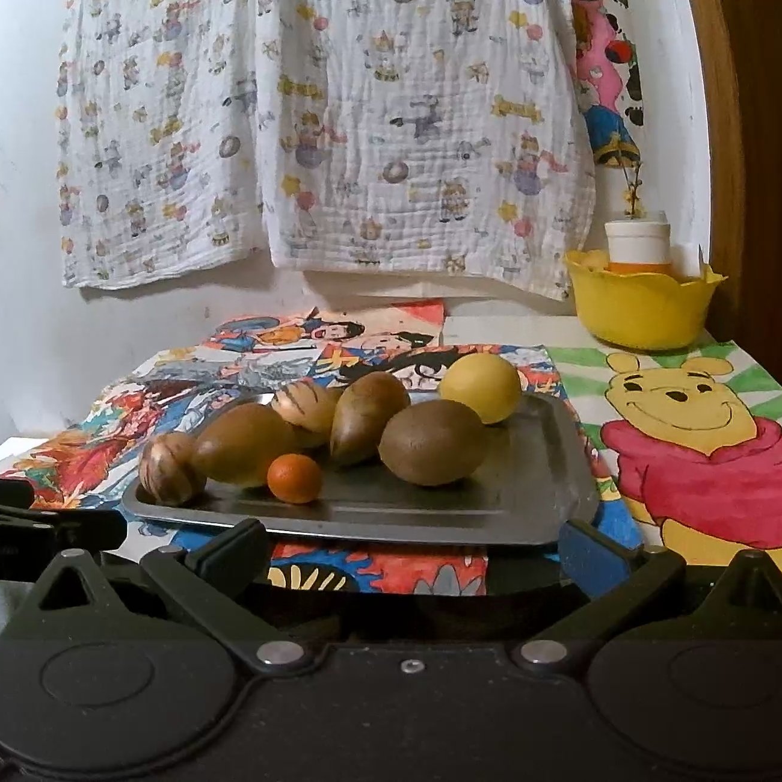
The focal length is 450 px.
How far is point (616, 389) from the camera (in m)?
0.40
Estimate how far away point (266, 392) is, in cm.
44.6
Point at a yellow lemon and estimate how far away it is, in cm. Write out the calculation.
Position in the image: (483, 381)
Endpoints: (452, 365), (517, 405)
Size in the image = sqrt((517 - 452)^2 + (405 - 365)^2) = 76 px
True size ≈ 5.9 cm
Distance from the camera = focal length * true size / size in the image = 450 * 5.9 / 76 = 34.9 cm
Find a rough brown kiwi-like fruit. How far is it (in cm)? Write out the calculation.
Position in the image: (436, 441)
Endpoints: (383, 462), (483, 425)
Size in the image = sqrt((483 - 383)^2 + (462 - 425)^2) = 107 px
True size ≈ 6.4 cm
Distance from the camera = focal length * true size / size in the image = 450 * 6.4 / 107 = 26.9 cm
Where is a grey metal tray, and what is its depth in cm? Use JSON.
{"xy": [533, 482], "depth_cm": 27.0}
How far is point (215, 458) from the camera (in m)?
0.26
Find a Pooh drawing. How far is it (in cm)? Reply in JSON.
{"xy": [720, 479], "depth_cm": 26.0}
